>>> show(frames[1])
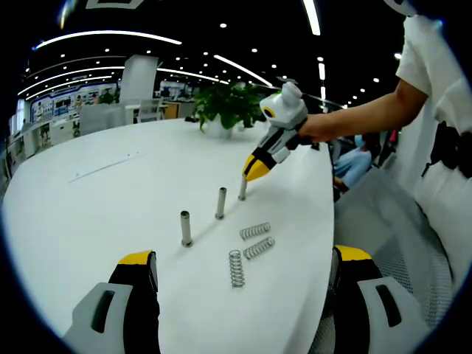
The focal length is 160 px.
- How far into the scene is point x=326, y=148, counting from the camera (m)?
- Approximately 1.242m.
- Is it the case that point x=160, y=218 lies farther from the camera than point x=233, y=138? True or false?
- False.
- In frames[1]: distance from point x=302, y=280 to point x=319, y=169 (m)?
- Approximately 0.560m.
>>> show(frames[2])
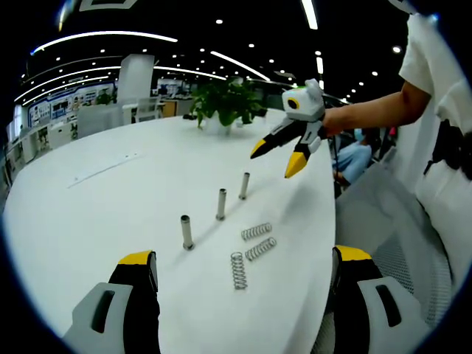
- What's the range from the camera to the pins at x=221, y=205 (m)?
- Approximately 0.249m.
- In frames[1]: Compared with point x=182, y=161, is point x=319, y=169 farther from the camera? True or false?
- True.
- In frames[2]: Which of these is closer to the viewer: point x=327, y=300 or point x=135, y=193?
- Point x=327, y=300.
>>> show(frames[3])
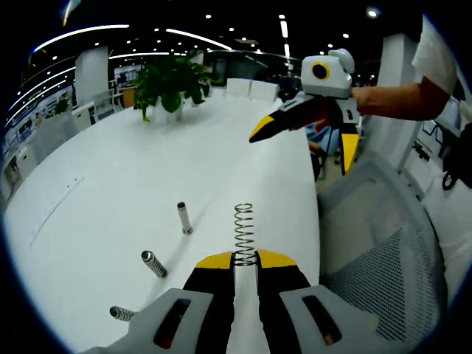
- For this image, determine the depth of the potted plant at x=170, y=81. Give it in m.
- Approximately 0.424m.
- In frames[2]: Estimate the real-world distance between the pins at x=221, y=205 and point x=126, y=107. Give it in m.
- Approximately 3.054m.
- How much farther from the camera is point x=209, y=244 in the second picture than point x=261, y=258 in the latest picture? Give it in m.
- 0.122m.
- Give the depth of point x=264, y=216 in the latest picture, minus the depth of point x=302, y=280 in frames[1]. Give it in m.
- 0.092m.
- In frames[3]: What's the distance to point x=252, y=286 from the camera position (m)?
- Approximately 0.170m.
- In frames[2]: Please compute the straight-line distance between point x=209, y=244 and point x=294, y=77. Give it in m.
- Approximately 6.501m.
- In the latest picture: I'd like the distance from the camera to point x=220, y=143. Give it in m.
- Approximately 0.460m.
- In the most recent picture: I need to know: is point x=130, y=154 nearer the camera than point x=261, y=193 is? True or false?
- False.
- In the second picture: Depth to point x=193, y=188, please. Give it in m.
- Approximately 0.339m.
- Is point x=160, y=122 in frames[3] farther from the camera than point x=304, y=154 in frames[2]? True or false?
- True.
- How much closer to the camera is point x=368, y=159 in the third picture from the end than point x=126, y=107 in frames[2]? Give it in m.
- 1.228m.
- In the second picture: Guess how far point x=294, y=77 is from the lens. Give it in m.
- Approximately 4.883m.
